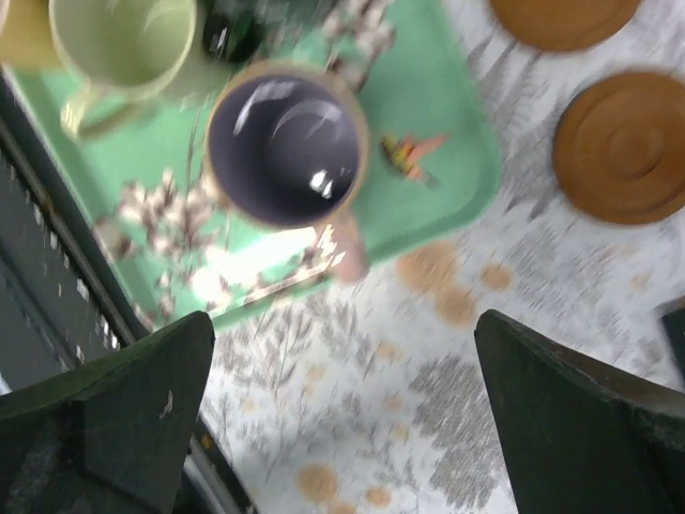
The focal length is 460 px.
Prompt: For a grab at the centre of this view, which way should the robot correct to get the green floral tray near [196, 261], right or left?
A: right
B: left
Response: B

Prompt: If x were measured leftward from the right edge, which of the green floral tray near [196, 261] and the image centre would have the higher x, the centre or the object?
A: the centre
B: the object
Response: B

